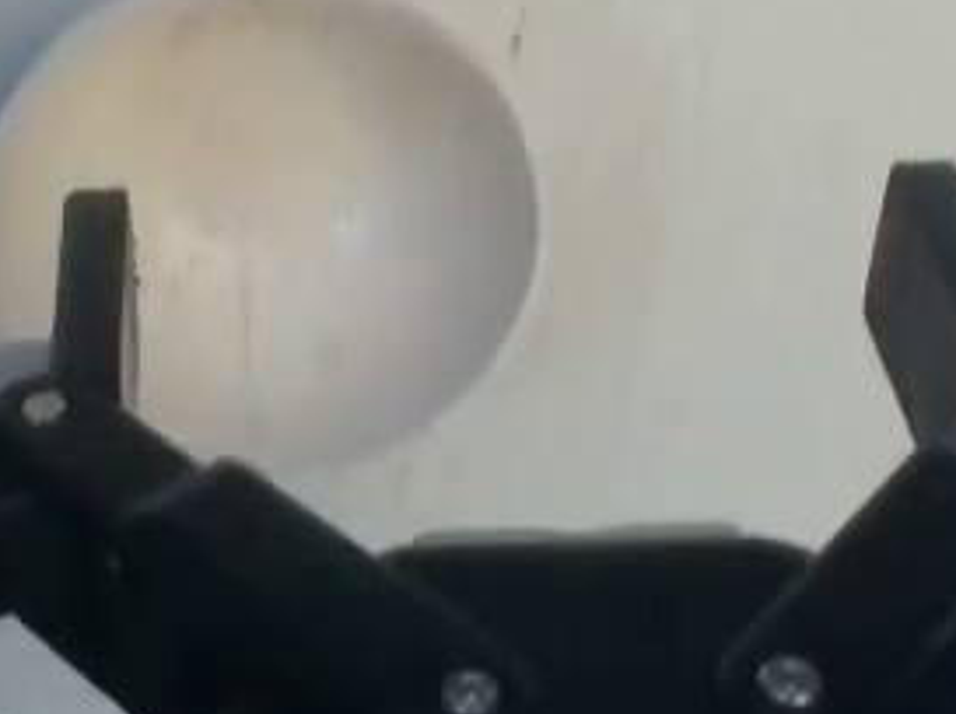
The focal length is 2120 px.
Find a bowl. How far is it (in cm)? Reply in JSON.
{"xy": [271, 208], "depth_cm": 48.7}
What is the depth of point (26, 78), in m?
0.439
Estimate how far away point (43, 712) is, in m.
0.577
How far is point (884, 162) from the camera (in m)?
0.491
